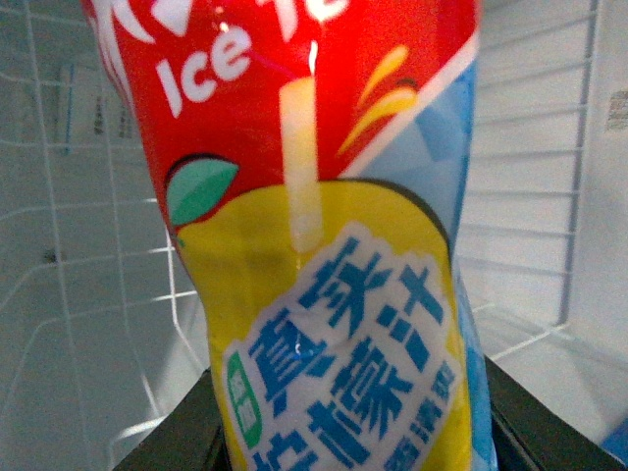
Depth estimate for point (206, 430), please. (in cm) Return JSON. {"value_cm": 6.5}
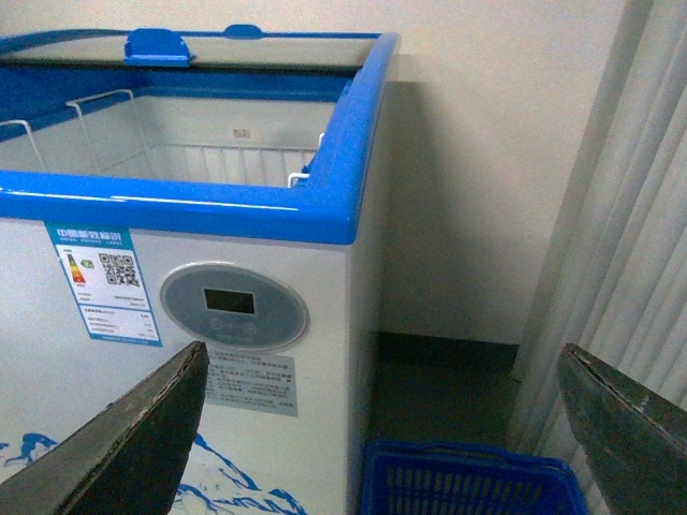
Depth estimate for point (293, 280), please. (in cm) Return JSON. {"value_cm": 29.5}
